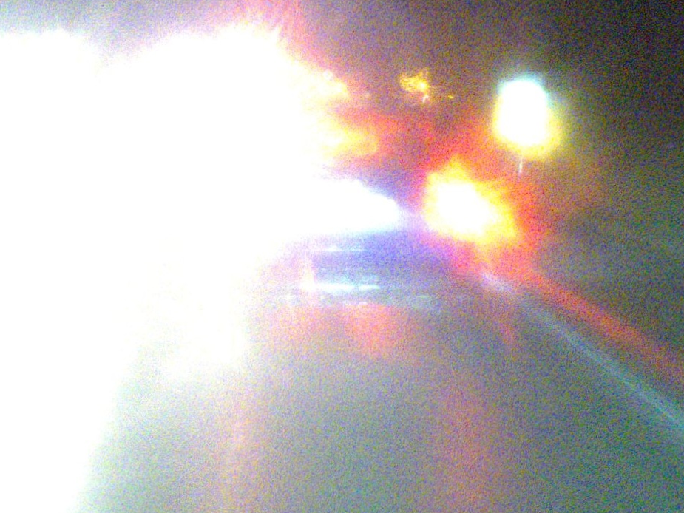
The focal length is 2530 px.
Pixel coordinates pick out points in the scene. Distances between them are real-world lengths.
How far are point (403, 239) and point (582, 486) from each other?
5.66 m

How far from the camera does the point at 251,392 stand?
16.8m

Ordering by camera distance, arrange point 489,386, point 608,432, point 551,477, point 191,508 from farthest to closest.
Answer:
point 489,386 > point 608,432 > point 551,477 > point 191,508

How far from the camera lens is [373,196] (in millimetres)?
16702

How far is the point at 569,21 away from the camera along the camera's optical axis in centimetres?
6362

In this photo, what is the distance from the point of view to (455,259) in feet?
55.0

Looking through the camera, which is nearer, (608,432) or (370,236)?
(608,432)

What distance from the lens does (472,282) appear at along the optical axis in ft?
54.9

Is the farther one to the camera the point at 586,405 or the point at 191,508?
the point at 586,405

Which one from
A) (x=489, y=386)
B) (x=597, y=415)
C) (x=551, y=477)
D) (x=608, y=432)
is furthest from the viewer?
(x=489, y=386)

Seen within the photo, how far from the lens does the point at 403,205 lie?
55.0 feet

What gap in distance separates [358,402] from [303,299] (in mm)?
2687

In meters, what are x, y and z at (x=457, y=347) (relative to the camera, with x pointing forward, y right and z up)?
(16.84, 0.77, -0.60)

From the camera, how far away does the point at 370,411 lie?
14005mm

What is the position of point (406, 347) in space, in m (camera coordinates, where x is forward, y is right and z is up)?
(16.73, 0.43, -0.59)

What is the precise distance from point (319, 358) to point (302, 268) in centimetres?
62

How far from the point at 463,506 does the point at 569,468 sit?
157cm

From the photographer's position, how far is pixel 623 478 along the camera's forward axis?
37.8 feet

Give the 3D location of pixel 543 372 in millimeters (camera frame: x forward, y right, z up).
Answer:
(16490, 1306, -752)

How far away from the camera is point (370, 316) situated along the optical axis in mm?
16835

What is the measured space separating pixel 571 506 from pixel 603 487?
0.70m

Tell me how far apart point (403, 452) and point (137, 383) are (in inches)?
152
